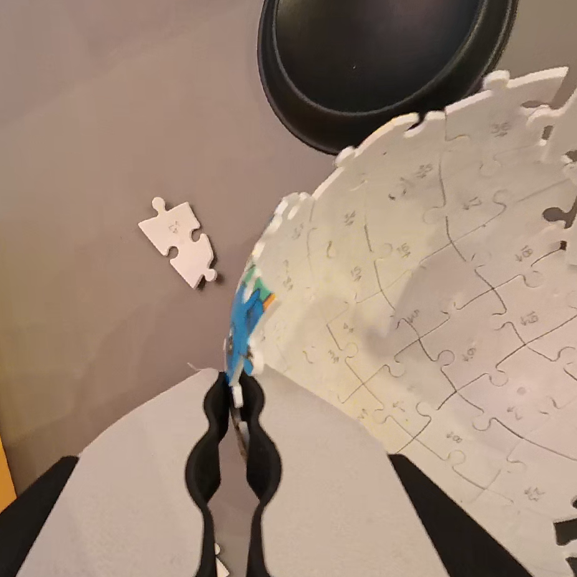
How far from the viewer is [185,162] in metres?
0.238

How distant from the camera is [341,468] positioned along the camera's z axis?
87mm

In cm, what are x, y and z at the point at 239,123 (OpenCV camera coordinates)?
(-2.3, -6.5, 23.3)

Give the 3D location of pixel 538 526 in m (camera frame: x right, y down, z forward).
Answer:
(0.076, 0.073, 0.148)

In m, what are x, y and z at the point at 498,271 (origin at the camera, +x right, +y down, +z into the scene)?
(0.065, -0.002, 0.173)

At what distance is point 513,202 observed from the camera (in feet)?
0.535

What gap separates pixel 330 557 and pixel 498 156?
0.121m

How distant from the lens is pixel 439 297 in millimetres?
177

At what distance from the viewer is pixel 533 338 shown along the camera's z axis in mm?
172

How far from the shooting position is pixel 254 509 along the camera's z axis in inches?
8.44

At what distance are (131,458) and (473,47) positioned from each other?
0.590ft

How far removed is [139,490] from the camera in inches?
3.06

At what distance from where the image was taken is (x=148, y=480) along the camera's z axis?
0.080 m

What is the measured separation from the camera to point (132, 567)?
6.3 centimetres
